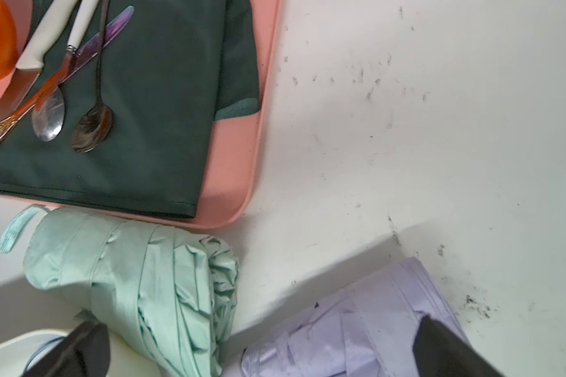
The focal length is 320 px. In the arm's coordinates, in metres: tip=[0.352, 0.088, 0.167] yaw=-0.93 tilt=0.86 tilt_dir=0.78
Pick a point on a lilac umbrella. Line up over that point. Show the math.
Lilac umbrella: pixel (338, 366)
Going straight down, the gripper lands at: (292, 310)
Gap right in the picture ≈ 0.028 m
Gap up in the picture ≈ -0.026 m
Picture right, in the arm's axes = (cos(yaw), sin(yaw)) = (cos(-0.93), sin(-0.93)) = (0.598, -0.802)
Picture up, in the arm's axes = (-sin(yaw), cos(yaw)) = (0.802, 0.598)
Move = gap right · picture right + gap up · picture up = 0.028 · (0.598, -0.802) + (-0.026) · (0.802, 0.598) = (-0.004, -0.038) m
Goal = tip + move = (0.352, 0.088) + (-0.004, -0.038) = (0.348, 0.050) m
Distance to move = √((-0.004)² + (-0.038)²) = 0.038 m
Lined up before the move (within 0.02 m)? 0.038 ≥ 0.02, so no
